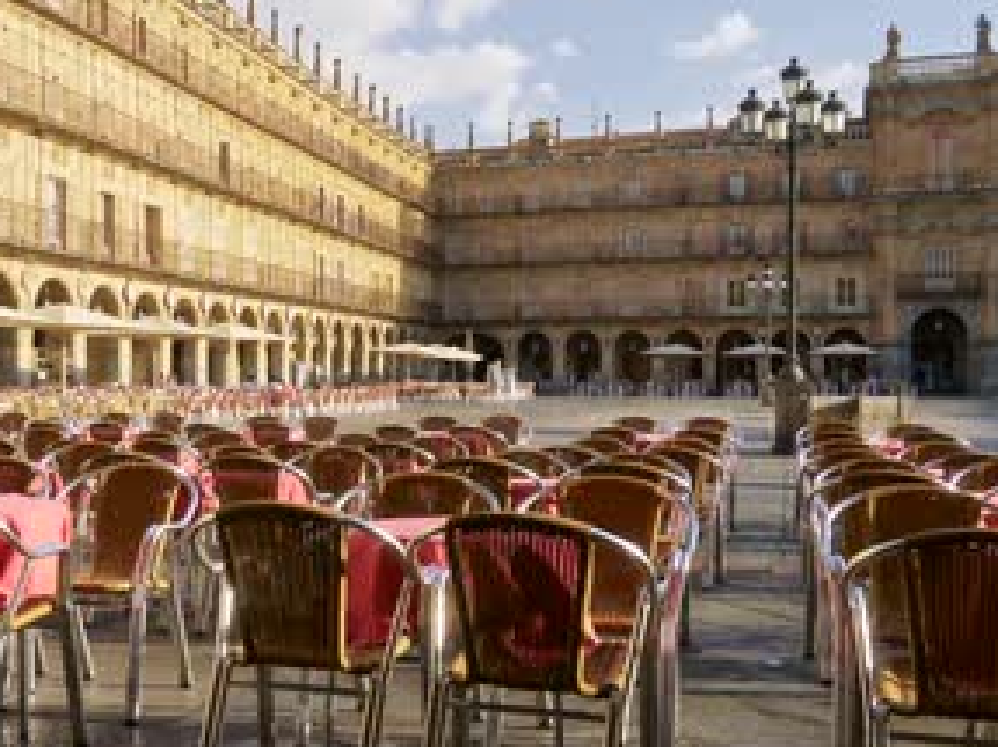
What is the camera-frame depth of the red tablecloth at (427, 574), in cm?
349.3
